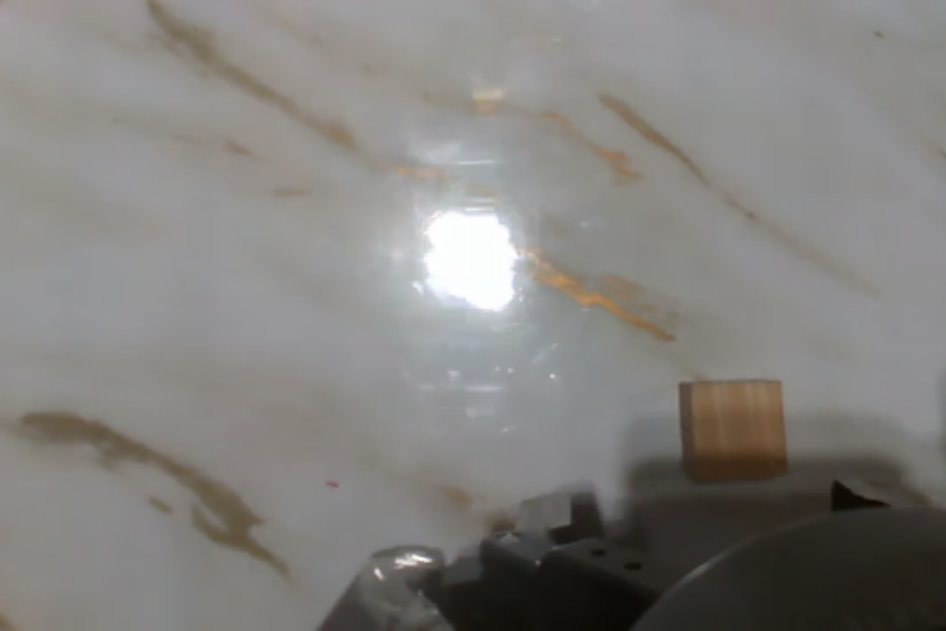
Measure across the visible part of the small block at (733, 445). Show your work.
Real size ≈ 3.1 cm
Edges: (730, 382), (735, 480)
Size in the image = √((735 − 730)² + (480 − 382)²) = 98 px
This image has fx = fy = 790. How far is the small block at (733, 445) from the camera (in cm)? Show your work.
Distance from the camera = focal length × real size / size in the image = 790 × 3.1 / 98 = 25.0 cm
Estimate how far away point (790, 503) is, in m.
0.283
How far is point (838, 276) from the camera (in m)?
0.289
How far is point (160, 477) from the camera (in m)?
0.282
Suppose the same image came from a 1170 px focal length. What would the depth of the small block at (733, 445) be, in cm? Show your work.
Distance from the camera = focal length × real size / size in the image = 1170 × 3.1 / 98 = 37.0 cm
